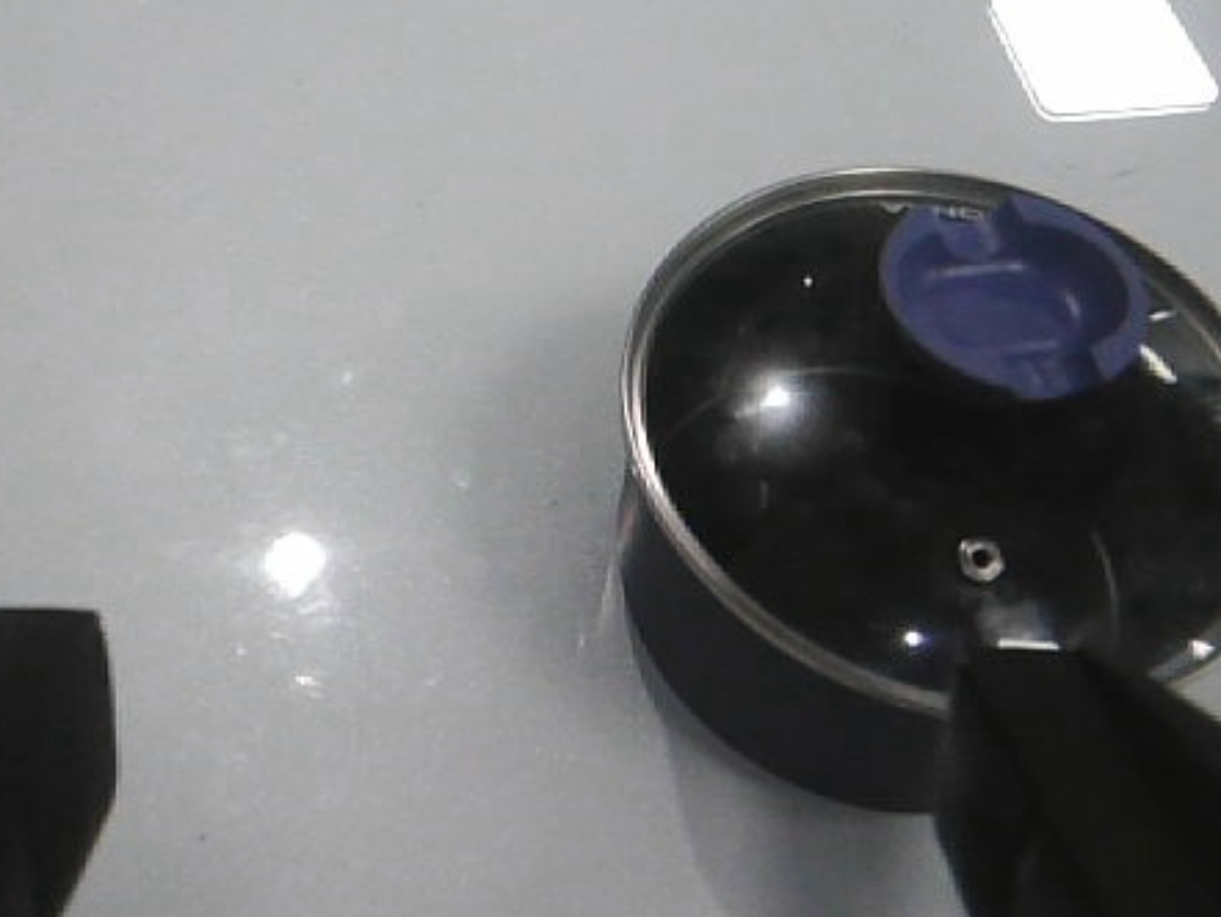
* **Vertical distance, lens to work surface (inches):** 14.6
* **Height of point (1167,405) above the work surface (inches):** 3.6
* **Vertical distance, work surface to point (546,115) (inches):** 0.0
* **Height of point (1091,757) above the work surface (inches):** 11.2
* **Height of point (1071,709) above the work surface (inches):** 11.1
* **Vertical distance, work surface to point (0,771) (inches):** 11.3
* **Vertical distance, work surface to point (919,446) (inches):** 4.0
